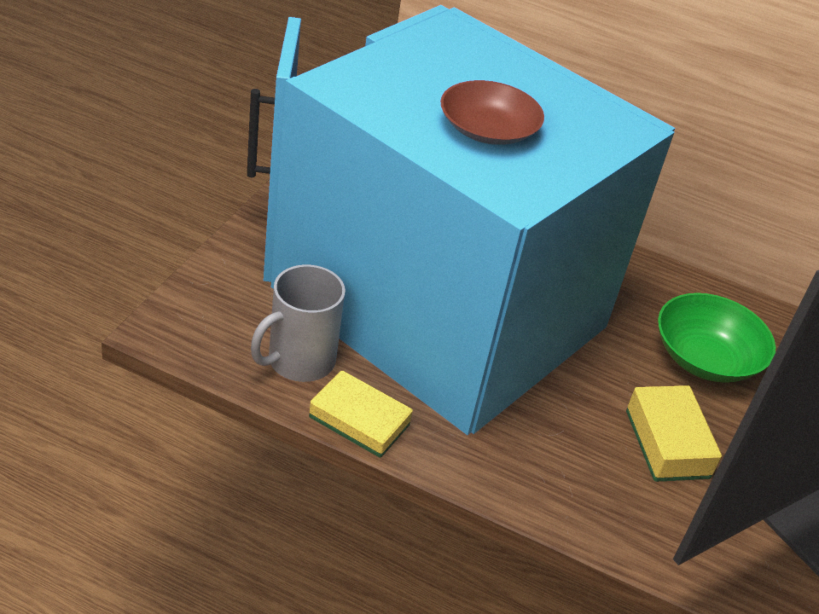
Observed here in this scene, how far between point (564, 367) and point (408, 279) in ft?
0.843

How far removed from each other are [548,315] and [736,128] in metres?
0.603

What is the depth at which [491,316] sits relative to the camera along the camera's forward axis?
1.124m

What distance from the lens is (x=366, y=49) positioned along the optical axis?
4.082 ft

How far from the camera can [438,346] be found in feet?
3.946

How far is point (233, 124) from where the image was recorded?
105.96 inches

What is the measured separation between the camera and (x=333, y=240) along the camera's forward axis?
124.2cm

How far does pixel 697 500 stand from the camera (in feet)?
3.983

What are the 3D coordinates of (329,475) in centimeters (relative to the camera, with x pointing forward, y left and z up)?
(196.2, 13.8, -29.1)

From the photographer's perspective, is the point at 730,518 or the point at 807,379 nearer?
the point at 807,379

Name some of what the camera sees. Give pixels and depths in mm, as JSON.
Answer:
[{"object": "mug", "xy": [303, 331], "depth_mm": 1210}, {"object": "bowl", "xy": [715, 337], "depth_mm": 1404}]

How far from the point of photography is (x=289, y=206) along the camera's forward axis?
4.167 ft

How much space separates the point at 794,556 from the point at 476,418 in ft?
1.173

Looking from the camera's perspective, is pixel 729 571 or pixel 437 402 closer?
pixel 729 571

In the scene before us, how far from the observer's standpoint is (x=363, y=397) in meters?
1.222

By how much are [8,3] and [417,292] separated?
86.53 inches

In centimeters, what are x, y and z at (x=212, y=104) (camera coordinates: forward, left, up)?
(274.3, 47.4, 48.9)

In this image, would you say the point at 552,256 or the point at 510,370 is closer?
the point at 552,256
